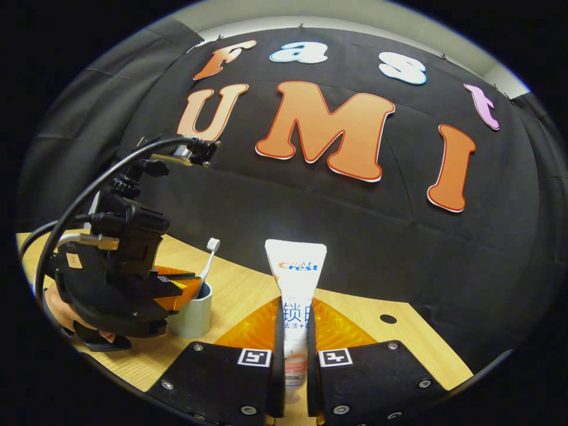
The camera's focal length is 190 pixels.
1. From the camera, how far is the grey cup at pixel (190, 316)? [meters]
0.182 m, roughly.
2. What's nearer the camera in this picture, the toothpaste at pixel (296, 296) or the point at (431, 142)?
It's the toothpaste at pixel (296, 296).
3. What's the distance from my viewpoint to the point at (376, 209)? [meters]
It's 0.421 m away.
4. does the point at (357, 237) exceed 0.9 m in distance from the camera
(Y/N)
N
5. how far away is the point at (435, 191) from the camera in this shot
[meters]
I'd say 0.364 m.
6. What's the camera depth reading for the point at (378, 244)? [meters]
It's about 0.430 m away.
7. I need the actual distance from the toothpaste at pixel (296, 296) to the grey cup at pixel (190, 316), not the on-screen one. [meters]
roughly 0.159 m
